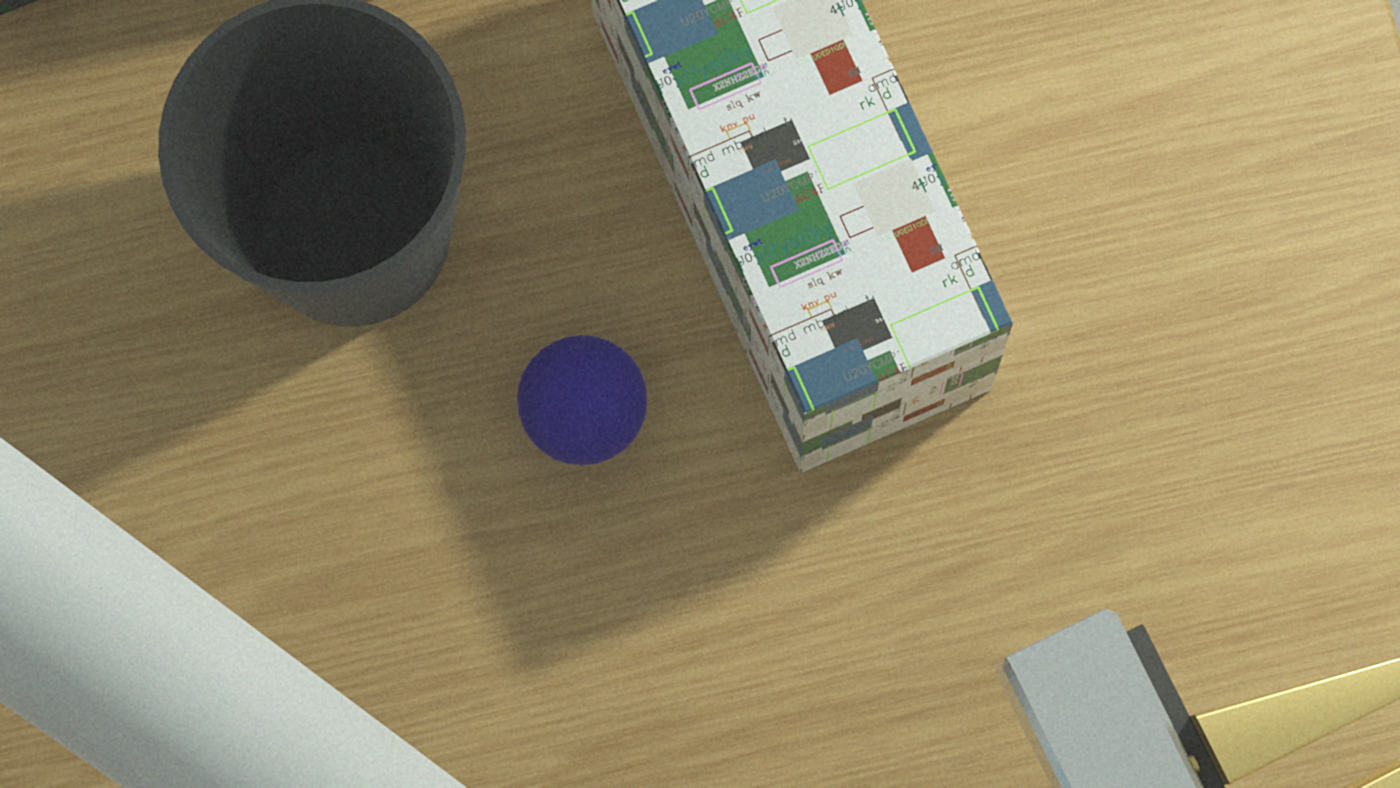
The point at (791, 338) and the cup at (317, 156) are 8 in apart.
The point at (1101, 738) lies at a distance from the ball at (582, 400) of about 8 in.
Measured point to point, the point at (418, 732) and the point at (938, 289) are 9 in apart.
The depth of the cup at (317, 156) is 45 in.
